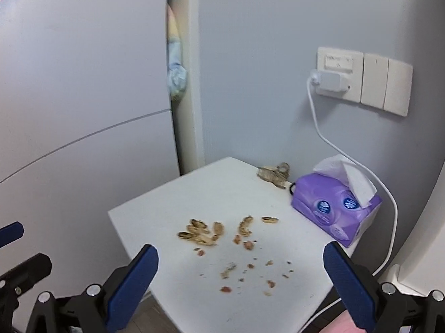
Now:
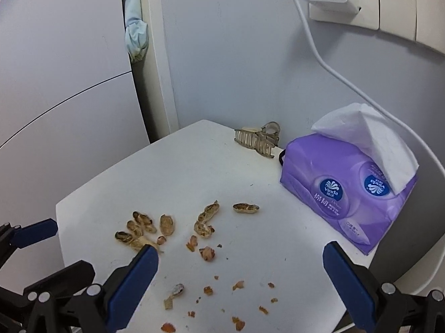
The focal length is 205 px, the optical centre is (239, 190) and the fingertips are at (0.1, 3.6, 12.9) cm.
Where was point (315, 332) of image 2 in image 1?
[318, 289]
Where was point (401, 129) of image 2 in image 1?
[365, 170]
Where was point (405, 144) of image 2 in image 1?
[368, 179]
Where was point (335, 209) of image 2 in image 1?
[326, 219]
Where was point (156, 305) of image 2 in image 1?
[216, 276]
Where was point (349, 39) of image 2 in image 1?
[340, 108]
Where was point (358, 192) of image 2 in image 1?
[339, 208]
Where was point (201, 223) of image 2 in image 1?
[242, 227]
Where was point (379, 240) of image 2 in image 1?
[354, 236]
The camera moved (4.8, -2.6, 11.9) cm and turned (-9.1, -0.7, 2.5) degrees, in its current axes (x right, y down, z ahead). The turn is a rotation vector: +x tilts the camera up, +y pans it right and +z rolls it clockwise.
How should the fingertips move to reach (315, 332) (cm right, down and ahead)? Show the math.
Same point in image 1: (318, 289)
Lens distortion: too large to triangulate
Depth ≈ 12.5 cm
Right of the camera ≈ 5.9 cm
Down from the camera ≈ 11.2 cm
From the fingertips = (right, down, depth) - fingertips = (5.9, 11.2, 12.5) - (0.1, 3.6, 12.9) = (5.8, 7.6, -0.4) cm
If I closed now, would that point be between the fingertips? no
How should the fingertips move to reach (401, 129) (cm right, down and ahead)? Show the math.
Same point in image 1: (365, 170)
Lens distortion: too large to triangulate
Depth ≈ 17.3 cm
Right of the camera ≈ 18.6 cm
Down from the camera ≈ -7.1 cm
From the fingertips = (right, down, depth) - fingertips = (18.6, -7.1, 17.3) - (0.1, 3.6, 12.9) = (18.5, -10.7, 4.4) cm
If I closed now, would that point be between the fingertips? no
